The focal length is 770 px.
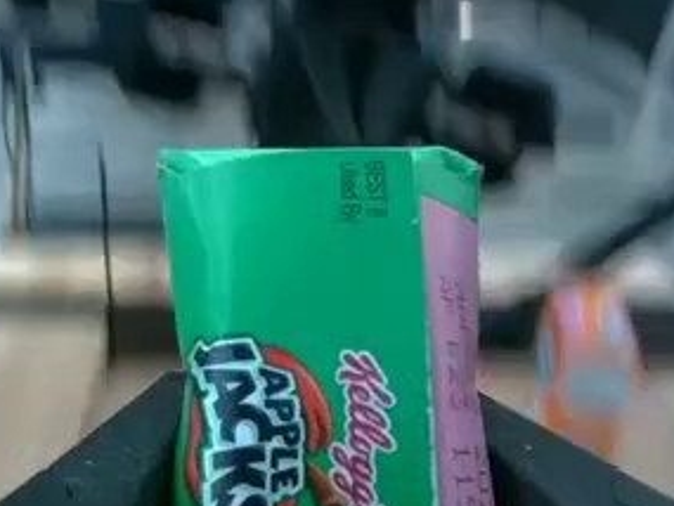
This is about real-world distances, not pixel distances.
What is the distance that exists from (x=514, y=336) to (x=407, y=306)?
0.565 meters

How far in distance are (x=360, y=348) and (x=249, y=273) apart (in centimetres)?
1.4

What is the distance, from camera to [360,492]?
0.075 metres

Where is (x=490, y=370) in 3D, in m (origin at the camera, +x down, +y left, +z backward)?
(0.093, -0.119, -0.625)

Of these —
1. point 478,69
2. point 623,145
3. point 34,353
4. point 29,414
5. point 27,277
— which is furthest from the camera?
point 623,145

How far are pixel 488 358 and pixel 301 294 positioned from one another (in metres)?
0.574

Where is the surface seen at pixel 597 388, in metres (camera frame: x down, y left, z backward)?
(0.079, -0.149, -0.464)

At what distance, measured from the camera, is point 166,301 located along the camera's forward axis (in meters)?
0.636

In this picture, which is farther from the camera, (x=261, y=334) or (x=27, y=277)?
(x=27, y=277)

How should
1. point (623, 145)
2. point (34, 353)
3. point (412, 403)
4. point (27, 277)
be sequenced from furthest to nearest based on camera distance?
point (623, 145) → point (27, 277) → point (34, 353) → point (412, 403)

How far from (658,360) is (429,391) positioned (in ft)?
2.088

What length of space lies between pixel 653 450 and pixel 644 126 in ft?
12.111

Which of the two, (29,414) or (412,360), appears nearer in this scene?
(412,360)

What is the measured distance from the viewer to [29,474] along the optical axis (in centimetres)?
41.8

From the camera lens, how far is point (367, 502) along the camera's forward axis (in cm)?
7.5

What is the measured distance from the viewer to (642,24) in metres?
4.258

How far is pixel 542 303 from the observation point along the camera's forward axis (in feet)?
2.019

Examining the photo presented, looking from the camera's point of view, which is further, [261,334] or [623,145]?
[623,145]

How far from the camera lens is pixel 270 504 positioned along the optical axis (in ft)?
0.245

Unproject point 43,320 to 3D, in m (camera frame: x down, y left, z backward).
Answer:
(0.050, 0.220, -0.550)

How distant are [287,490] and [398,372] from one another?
0.016 m

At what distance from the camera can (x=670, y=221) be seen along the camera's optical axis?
0.597 metres

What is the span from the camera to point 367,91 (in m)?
0.307
